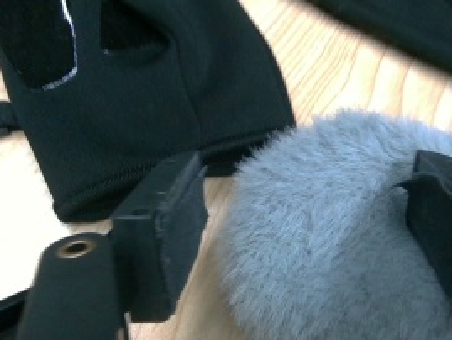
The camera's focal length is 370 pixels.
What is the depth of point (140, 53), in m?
0.129
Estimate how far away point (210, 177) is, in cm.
12.9
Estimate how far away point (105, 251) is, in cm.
6.7
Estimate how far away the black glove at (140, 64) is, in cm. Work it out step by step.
Physical span ≈ 9.2 cm
Opposite edges: (13, 110), (252, 24)
Span in pixels = √((252 - 13)² + (110 - 24)²) = 254 px
Distance from the camera = focal length · physical span / span in pixels = 370 · 9.2 / 254 = 13.4 cm
